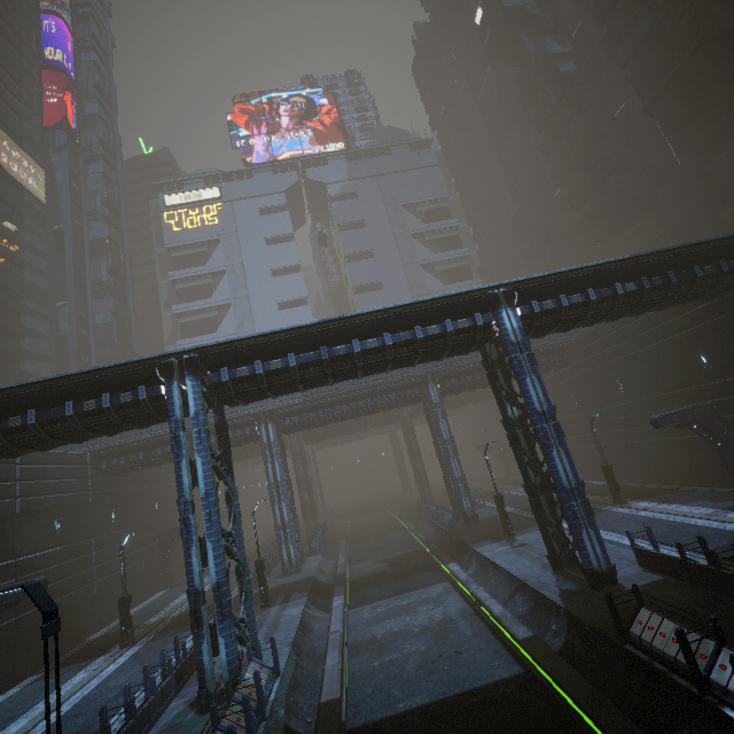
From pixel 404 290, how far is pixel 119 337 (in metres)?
42.7

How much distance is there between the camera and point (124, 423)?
1472cm

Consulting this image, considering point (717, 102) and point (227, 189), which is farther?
point (227, 189)

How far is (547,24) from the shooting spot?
143 ft

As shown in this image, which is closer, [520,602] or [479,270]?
[520,602]

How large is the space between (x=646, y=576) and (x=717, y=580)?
2.49 meters

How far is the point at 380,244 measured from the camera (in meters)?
62.2

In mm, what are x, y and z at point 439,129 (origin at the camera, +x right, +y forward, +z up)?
(14746, 74312, 48187)

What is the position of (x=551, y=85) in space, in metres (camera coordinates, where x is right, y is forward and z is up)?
(21.55, 42.97, 32.97)

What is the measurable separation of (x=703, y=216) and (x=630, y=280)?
1031 inches

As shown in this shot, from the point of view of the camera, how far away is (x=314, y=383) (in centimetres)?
1622

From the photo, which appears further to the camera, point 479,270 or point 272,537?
point 479,270

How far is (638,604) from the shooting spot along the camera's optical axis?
33.4 feet

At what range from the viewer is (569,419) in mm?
33969

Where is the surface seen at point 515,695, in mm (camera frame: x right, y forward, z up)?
(4325, 10688, -9569)

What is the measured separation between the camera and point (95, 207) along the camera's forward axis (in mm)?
55750

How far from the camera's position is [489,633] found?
14328mm

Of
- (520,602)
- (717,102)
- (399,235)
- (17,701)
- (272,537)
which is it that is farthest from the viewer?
(399,235)

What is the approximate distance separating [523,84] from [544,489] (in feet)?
173

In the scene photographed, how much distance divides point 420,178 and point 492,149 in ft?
42.4

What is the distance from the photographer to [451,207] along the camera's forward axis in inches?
2694

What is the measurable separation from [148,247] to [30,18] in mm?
36133

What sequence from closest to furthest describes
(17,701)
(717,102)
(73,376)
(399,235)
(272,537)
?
(73,376)
(17,701)
(717,102)
(272,537)
(399,235)
